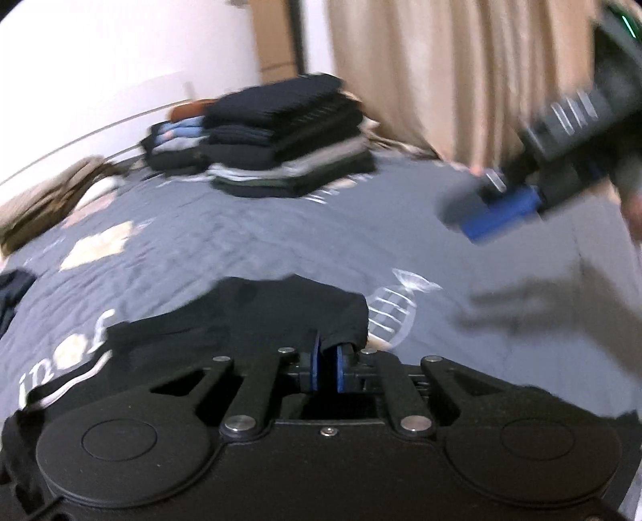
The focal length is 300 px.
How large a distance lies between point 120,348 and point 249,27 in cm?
215.4

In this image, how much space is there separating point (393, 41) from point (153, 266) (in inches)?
53.69

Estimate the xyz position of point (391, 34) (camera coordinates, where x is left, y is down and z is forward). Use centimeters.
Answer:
(-28.6, -106.9, 107.2)

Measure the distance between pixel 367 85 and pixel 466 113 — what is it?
0.54m

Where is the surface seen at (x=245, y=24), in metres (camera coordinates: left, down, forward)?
(0.571, -1.637, 1.495)

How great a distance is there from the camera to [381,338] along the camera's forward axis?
24.9 centimetres

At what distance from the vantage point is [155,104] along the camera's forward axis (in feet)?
4.17

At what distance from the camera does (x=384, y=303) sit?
284mm

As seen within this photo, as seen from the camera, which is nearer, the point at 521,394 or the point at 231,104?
the point at 521,394

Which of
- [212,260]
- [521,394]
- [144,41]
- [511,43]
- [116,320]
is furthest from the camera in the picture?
[144,41]

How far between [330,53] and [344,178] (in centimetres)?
125.4

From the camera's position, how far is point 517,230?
363mm

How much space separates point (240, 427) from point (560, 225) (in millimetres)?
490

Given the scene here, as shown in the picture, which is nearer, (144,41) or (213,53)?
(144,41)

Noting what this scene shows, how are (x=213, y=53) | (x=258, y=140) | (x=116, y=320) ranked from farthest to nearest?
(x=213, y=53)
(x=258, y=140)
(x=116, y=320)

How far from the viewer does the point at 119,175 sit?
1.15 m

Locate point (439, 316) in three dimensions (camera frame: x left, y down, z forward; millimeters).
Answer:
(-99, 47, 256)

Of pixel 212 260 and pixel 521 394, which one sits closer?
pixel 521 394

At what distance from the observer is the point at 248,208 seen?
53.3cm

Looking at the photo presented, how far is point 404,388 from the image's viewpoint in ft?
0.25

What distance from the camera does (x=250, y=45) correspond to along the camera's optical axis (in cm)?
158.0

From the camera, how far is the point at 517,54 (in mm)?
759

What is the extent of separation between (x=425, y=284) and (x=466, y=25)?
1.22m
